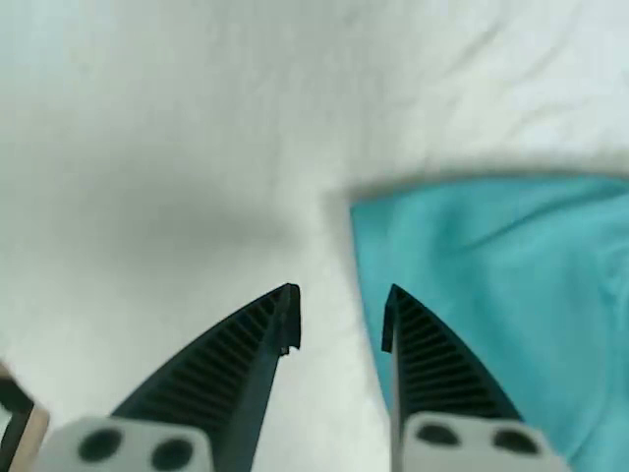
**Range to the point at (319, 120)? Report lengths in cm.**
14.4 centimetres

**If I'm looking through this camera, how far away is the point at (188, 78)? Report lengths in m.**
0.140 metres

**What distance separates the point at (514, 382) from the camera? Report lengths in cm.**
16.9 centimetres

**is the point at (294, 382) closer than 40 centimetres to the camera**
yep

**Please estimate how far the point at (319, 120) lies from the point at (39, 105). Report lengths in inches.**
3.5 inches

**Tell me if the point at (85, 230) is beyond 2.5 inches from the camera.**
yep

